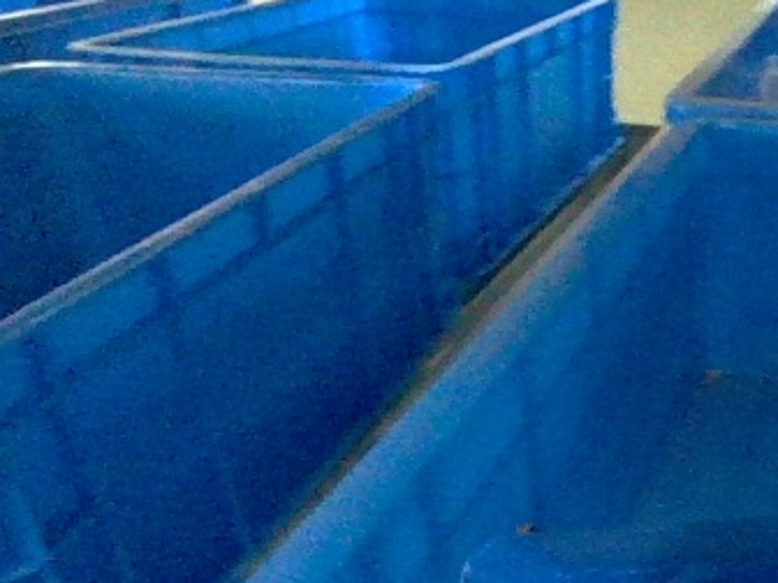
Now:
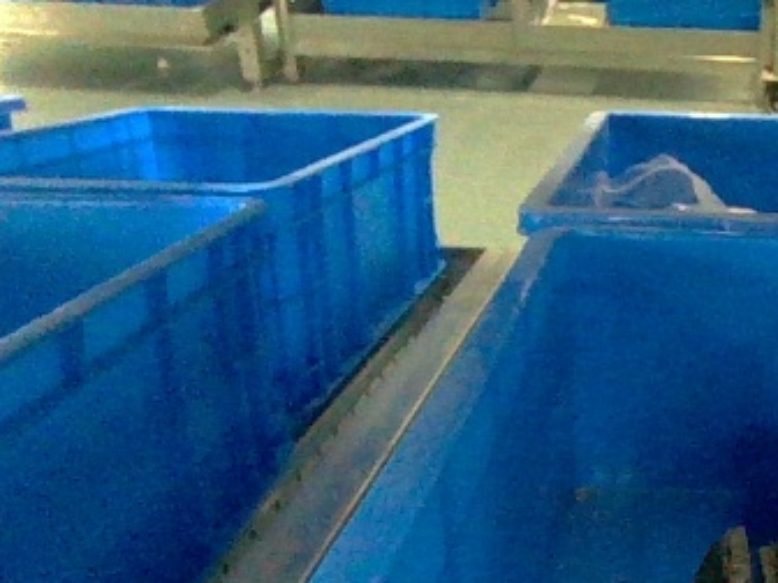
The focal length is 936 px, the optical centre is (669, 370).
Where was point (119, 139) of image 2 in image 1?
[334, 13]
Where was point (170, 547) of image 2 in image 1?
[343, 390]
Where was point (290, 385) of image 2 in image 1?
[460, 253]
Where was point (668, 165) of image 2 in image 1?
out of view
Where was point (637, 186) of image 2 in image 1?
out of view
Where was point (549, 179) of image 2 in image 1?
[706, 66]
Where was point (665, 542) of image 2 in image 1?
out of view
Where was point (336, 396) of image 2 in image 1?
[505, 265]
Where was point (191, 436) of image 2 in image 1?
[364, 295]
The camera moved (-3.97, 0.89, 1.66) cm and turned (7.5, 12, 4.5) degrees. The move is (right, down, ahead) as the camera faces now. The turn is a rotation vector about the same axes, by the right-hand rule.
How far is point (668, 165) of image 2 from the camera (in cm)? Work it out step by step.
Match in image 1: out of view, so can't triangulate
Depth by eye ≈ 75.5 cm
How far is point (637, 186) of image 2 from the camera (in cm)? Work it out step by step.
Match in image 1: out of view, so can't triangulate
Depth by eye ≈ 76.1 cm
